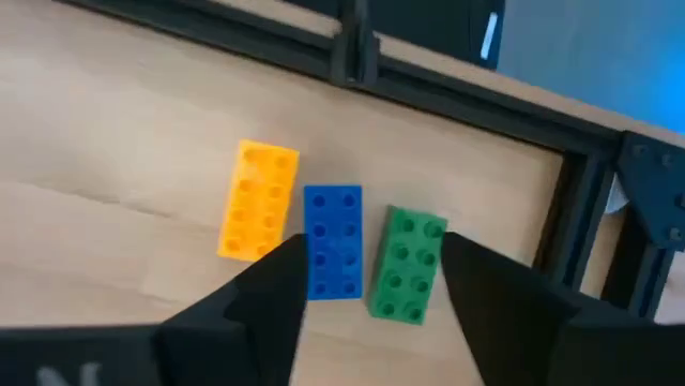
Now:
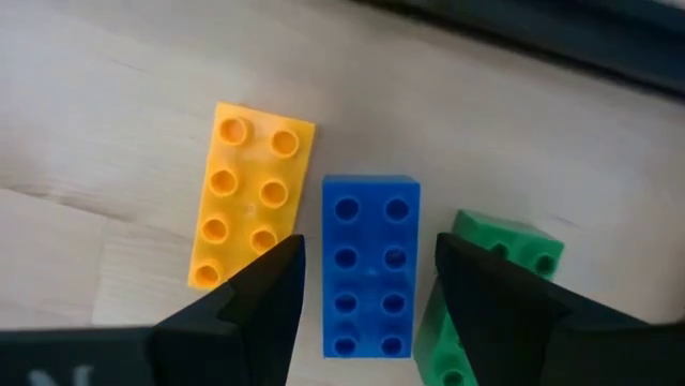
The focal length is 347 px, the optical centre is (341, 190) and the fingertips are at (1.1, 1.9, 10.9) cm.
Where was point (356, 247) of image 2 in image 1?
[325, 223]
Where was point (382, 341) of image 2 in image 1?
[343, 284]
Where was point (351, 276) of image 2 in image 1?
[323, 241]
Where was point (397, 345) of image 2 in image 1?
[352, 287]
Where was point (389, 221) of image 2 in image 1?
[344, 207]
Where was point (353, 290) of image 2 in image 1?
[324, 250]
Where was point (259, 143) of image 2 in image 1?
[267, 162]
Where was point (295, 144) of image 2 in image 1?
[288, 163]
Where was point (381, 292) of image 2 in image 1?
[341, 252]
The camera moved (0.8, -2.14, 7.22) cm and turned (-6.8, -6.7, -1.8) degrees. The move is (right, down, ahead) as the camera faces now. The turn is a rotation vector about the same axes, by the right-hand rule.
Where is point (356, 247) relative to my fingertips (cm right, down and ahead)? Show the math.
Same point in image 1: (325, 223)
Lens distortion: small
Without the rotation = (325, 223) rotated by (6.8, 6.7, 1.8) degrees = (365, 182)
Parallax in y = 182 - 247 = -65 px
Pixels from centre = 182 - 190 = -8 px
Depth = (focal length × move down - pixels from centre × move ahead) / parallax = (347 × (-2.14) - (-8) × 7.22) / (-65) = (-742.58 - (-57.76)) / (-65) = -684.82 / (-65) = 10.5 cm
Right of the camera = (x - centre x) × depth / focal length = (356 - 341) × 10.5 / 347 = 0.5 cm
Down from the camera = (y - centre y) × depth / focal length = (247 - 190) × 10.5 / 347 = 1.7 cm
From the fingertips = (right, down, depth) - fingertips = (0.5, 1.7, 10.5) - (1.1, 1.9, 10.9) = (-0.6, -0.2, -0.4) cm
If I closed now, would that point be between the fingertips? yes
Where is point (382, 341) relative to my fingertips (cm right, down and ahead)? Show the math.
Same point in image 1: (343, 284)
Lens distortion: small
Without the rotation = (343, 284) rotated by (6.8, 6.7, 1.8) degrees = (381, 242)
Parallax in y = 242 - 341 = -99 px
Pixels from centre = 242 - 190 = 52 px
Depth = (focal length × move down - pixels from centre × move ahead) / parallax = (347 × (-2.14) - 52 × 7.22) / (-99) = (-742.58 - 375.44) / (-99) = -1118.02 / (-99) = 11.3 cm
Right of the camera = (x - centre x) × depth / focal length = (382 - 341) × 11.3 / 347 = 1.3 cm
Down from the camera = (y - centre y) × depth / focal length = (341 - 190) × 11.3 / 347 = 4.9 cm
From the fingertips = (right, down, depth) - fingertips = (1.3, 4.9, 11.3) - (1.1, 1.9, 10.9) = (0.2, 3.0, 0.4) cm
If I closed now, would that point be between the fingertips? no
